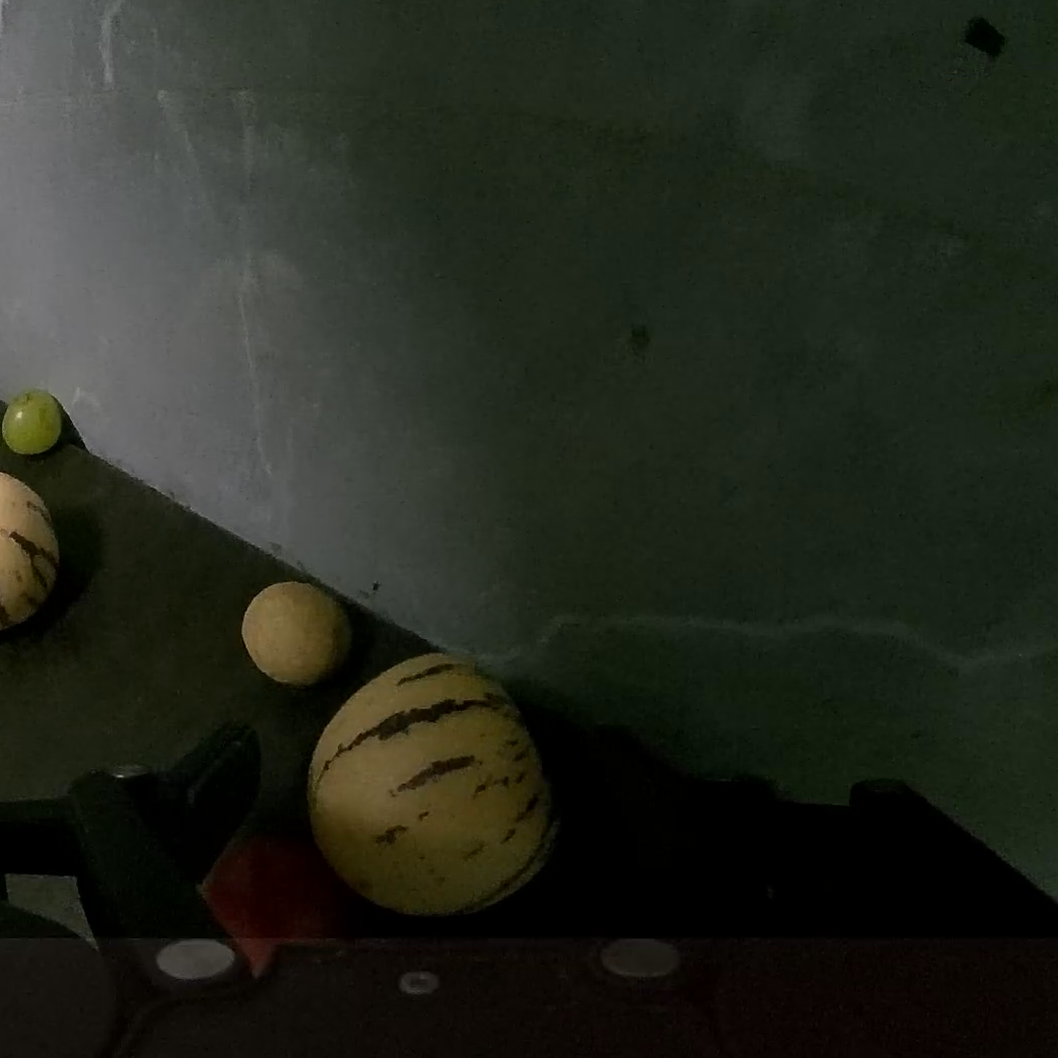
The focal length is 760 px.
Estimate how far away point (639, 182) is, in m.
0.090
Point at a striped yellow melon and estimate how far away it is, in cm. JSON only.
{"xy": [432, 783], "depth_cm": 13.1}
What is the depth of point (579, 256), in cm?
10.5
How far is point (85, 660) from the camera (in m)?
0.215
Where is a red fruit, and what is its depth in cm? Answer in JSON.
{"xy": [275, 895], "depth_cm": 14.0}
